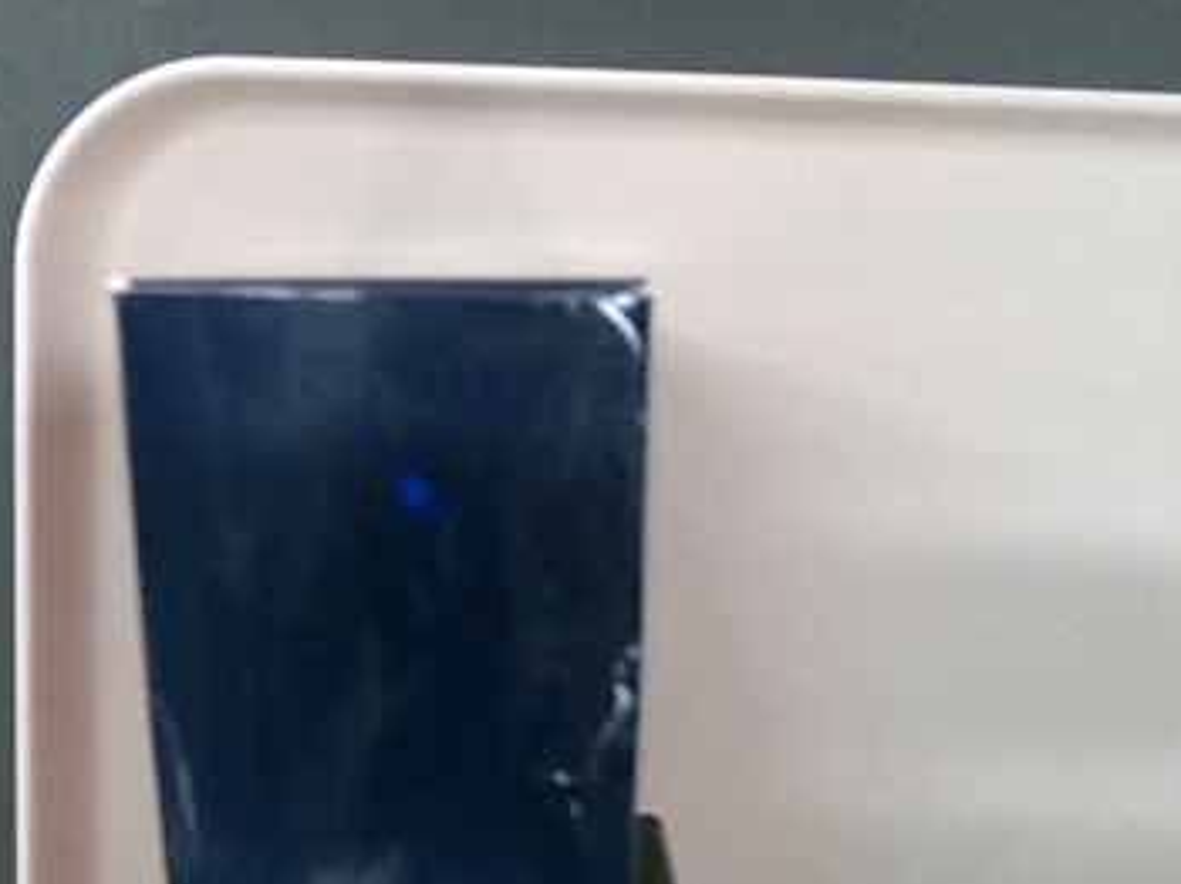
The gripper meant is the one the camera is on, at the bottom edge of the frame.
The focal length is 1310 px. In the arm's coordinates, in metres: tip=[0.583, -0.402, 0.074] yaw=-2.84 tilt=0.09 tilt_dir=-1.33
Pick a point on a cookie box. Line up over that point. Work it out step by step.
Cookie box: pixel (382, 666)
Spot straight below the gripper: (428, 861)
Error right in the picture: about 0.000 m
Error up in the picture: about 0.039 m
Picture right, in the arm's axes = (cos(yaw), sin(yaw)) = (cos(-2.84), sin(-2.84)) = (-0.955, -0.297)
Picture up, in the arm's axes = (-sin(yaw), cos(yaw)) = (0.297, -0.955)
Move = error right * picture right + error up * picture up = 0.000 * (-0.955, -0.297) + 0.039 * (0.297, -0.955) = (0.012, -0.037) m
Target = tip + move = (0.583, -0.402) + (0.012, -0.037) = (0.595, -0.439) m
Distance to move = sqrt(0.012^2 + (-0.037)^2) = 0.039 m
Lined up to begin with (within 0.02 m)? 0.039 >= 0.02, so no
